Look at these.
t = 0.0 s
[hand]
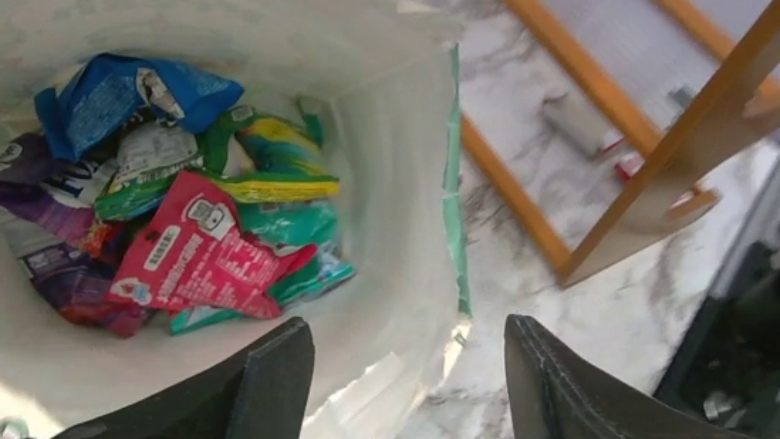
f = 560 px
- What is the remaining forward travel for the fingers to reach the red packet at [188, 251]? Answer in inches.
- 5.0 in.
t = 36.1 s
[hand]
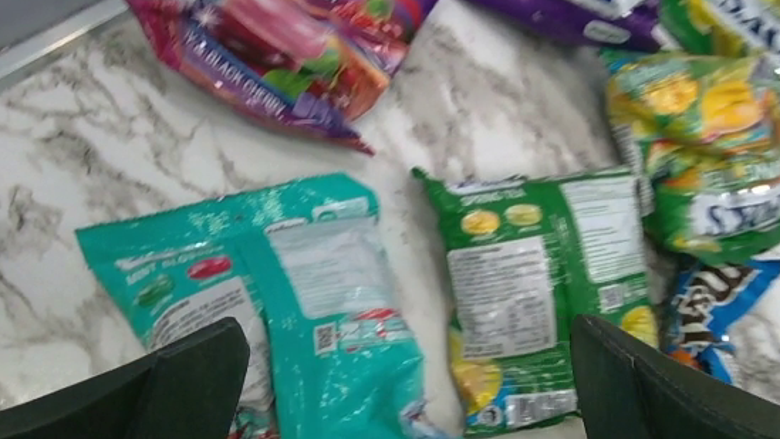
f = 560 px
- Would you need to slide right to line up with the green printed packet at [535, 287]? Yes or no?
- Yes.
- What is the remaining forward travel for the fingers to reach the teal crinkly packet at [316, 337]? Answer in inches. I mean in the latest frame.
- 1.8 in.
